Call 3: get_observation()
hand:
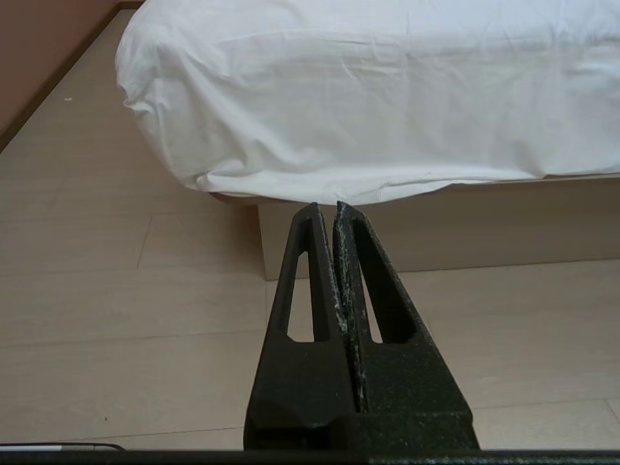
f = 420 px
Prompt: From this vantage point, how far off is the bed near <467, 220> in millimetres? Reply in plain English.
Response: The estimated depth of the bed near <467, 220> from the camera is 873 mm.

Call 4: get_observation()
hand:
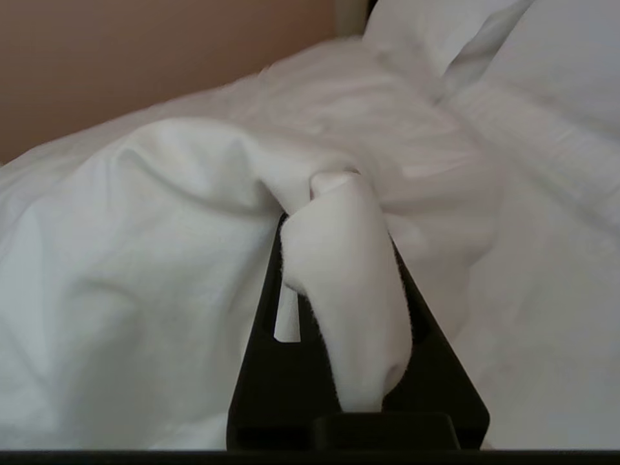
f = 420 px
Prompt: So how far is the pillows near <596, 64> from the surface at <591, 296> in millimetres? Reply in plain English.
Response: The pillows near <596, 64> and the surface at <591, 296> sit about 409 mm from each other.

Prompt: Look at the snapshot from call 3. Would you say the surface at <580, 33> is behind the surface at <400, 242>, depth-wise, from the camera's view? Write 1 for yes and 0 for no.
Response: 0

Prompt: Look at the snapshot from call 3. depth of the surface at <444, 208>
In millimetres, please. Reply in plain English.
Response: The range from the camera to the surface at <444, 208> is 843 mm.

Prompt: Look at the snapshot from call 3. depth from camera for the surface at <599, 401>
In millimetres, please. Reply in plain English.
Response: The surface at <599, 401> has a depth from the camera of 757 mm.

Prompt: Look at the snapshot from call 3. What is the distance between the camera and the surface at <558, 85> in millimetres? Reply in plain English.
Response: Along the camera's viewing axis, the surface at <558, 85> is 628 mm out.

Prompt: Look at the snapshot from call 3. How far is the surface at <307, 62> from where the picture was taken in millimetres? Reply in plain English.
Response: Looking through the camera, the surface at <307, 62> is about 593 mm away.

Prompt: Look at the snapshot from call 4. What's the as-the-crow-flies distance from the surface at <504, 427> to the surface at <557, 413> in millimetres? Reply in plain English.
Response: As the crow flies, the surface at <504, 427> to the surface at <557, 413> is 58 mm.

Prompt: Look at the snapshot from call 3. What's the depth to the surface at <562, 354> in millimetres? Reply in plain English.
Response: Looking through the camera, the surface at <562, 354> is about 821 mm away.

